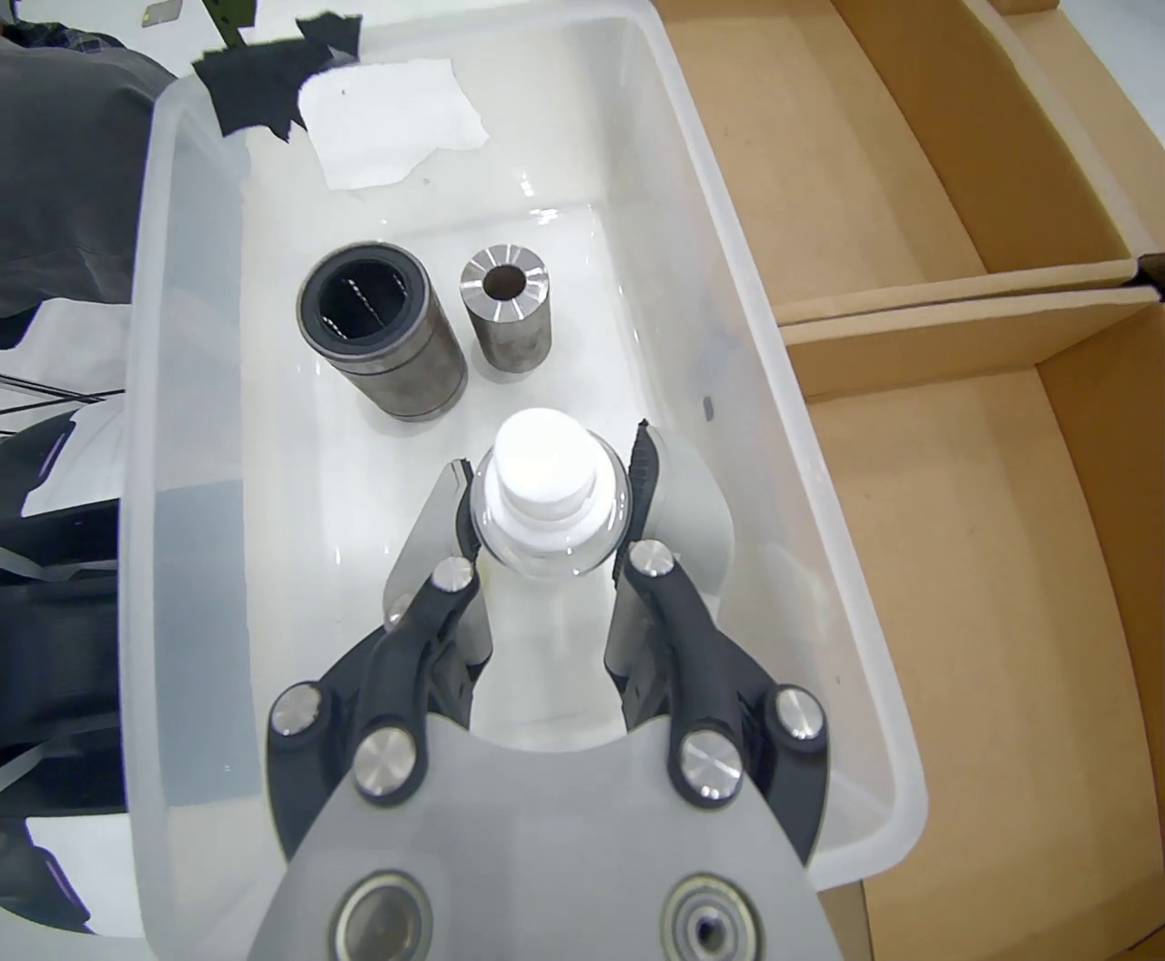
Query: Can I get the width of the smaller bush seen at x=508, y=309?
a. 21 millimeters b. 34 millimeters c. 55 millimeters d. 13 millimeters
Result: b. 34 millimeters
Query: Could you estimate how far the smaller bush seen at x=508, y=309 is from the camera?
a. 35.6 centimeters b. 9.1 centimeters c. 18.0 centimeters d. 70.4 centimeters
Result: c. 18.0 centimeters
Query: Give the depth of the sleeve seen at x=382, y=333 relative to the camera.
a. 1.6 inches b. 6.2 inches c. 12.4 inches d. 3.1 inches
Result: b. 6.2 inches
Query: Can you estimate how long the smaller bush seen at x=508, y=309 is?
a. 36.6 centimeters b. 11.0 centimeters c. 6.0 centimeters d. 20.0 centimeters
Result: c. 6.0 centimeters
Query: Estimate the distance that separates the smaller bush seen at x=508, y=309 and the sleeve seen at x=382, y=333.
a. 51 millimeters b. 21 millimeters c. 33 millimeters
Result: a. 51 millimeters
